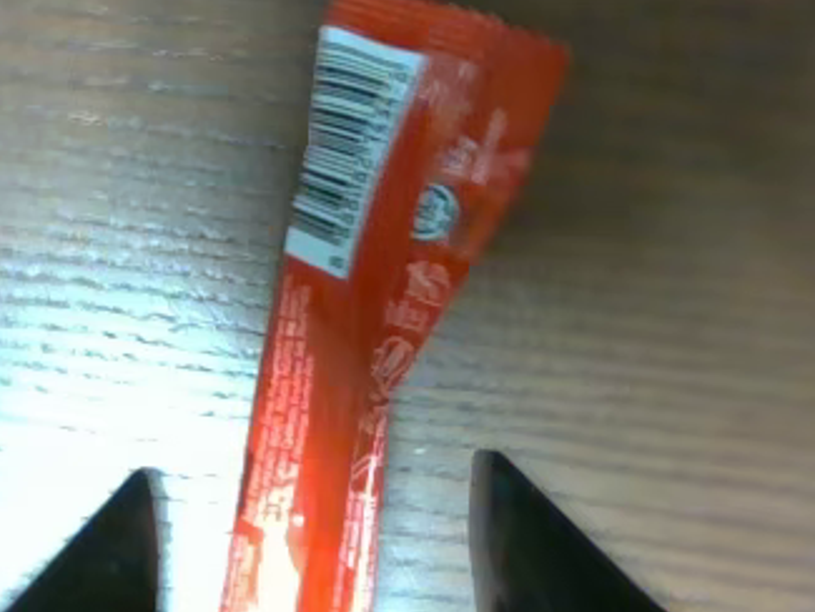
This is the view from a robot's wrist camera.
Tell me how the hand must move, in its own frame, to be at the packet at pixel (435, 76). (in m) A rough figure will do. Leave out the unit. Use signs: + is right and down and forward. -> (0.02, -0.05, 0.03)
